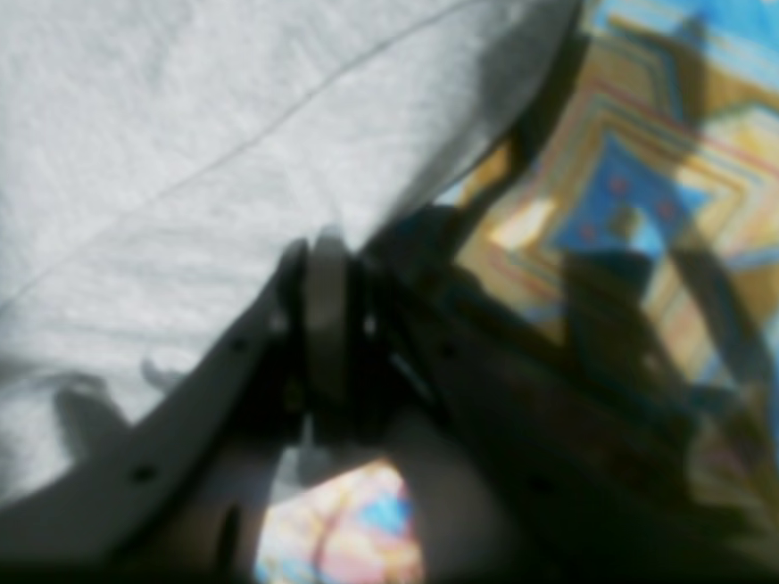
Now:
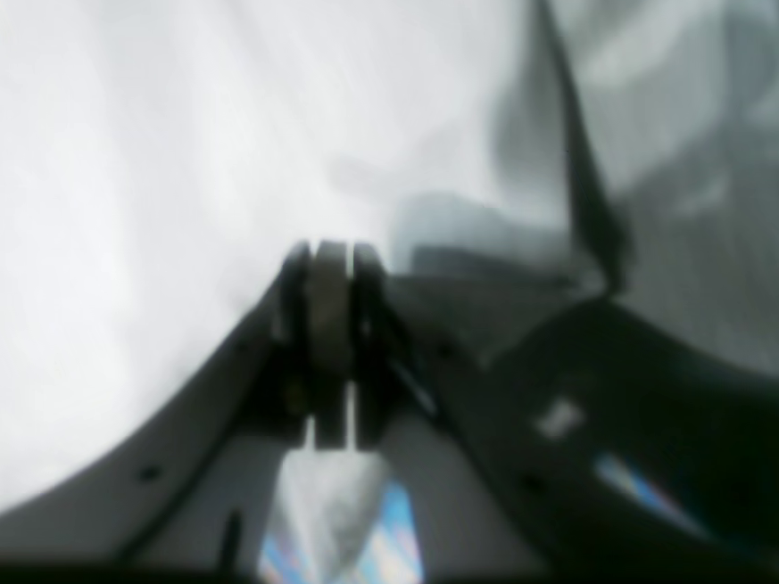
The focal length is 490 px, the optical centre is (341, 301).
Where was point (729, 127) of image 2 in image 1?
out of view
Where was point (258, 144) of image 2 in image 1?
out of view
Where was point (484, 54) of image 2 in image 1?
out of view
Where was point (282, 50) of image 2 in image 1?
out of view
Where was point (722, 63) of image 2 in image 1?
out of view
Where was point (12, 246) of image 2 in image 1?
out of view
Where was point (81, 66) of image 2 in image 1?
out of view
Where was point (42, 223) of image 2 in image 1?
out of view
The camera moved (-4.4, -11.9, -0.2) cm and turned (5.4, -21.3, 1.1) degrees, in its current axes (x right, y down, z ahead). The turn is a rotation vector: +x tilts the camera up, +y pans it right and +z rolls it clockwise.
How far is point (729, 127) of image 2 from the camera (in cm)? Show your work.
In image 1: out of view, so can't triangulate
Depth by eye: about 12.2 cm
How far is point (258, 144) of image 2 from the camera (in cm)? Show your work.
In image 1: out of view, so can't triangulate
Depth by eye: about 20.9 cm
